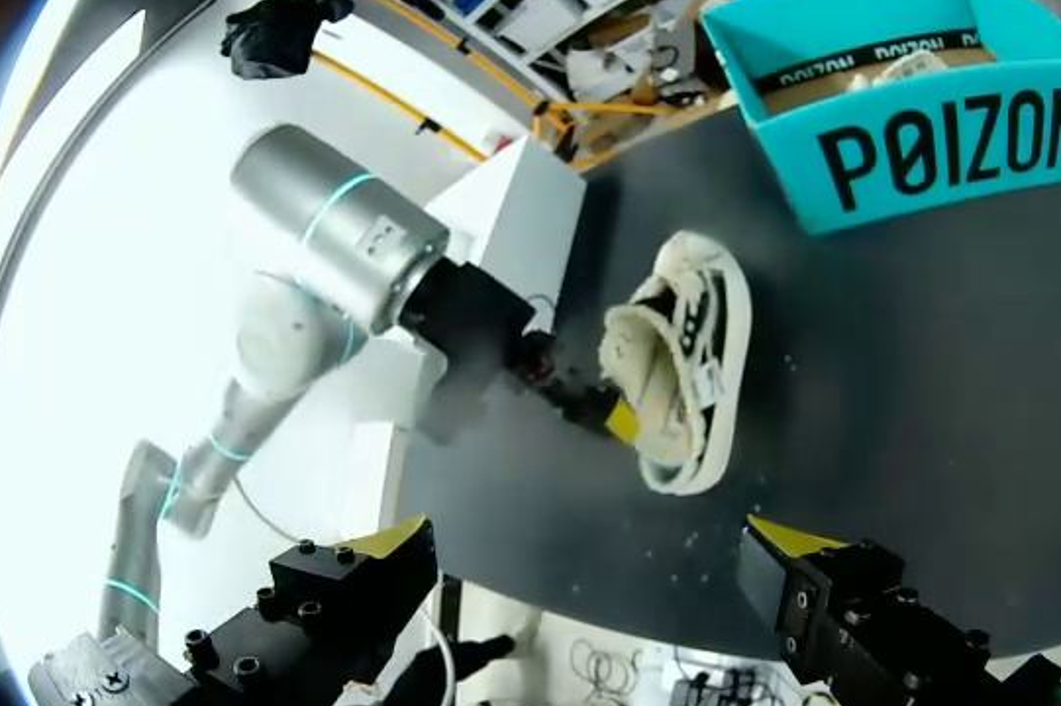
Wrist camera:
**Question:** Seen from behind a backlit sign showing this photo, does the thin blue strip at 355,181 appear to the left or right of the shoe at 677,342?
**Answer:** right

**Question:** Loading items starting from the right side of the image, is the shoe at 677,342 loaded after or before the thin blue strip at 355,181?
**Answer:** before

